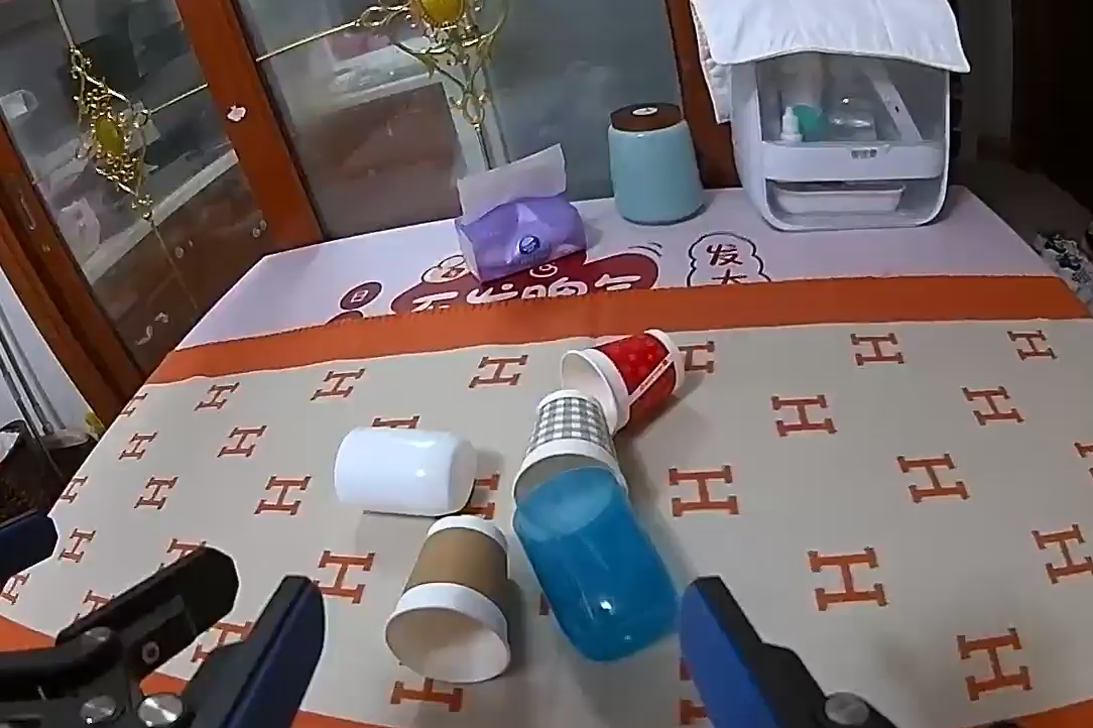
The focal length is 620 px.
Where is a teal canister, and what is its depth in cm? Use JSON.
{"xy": [655, 164], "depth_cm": 67.0}
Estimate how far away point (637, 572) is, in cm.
31.8
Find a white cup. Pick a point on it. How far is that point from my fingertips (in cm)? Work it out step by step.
Where the fingertips would meet: pixel (506, 591), depth ~ 12.9 cm
White cup: pixel (403, 472), depth ~ 43.2 cm
Ahead = object depth - fingertip depth = 43.2 - 12.9 = 30.3 cm
Right of the fingertips ~ -7.0 cm
Down from the fingertips ~ -0.1 cm
Straight-line distance = sqrt(ahead**2 + right**2 + down**2) = sqrt(30.3**2 + (-7.0)**2 + (-0.1)**2) = 31.1 cm
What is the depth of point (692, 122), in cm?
74.0
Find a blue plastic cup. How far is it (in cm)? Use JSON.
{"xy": [595, 568], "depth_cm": 32.9}
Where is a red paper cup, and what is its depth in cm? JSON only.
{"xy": [625, 366], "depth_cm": 44.3}
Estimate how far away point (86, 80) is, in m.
0.826
